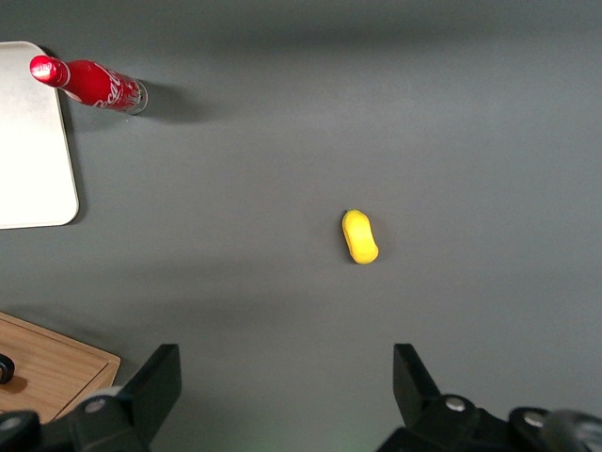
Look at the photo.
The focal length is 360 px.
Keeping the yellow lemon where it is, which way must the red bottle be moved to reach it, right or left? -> right
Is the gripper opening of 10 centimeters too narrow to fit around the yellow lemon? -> no
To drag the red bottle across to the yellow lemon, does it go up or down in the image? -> down
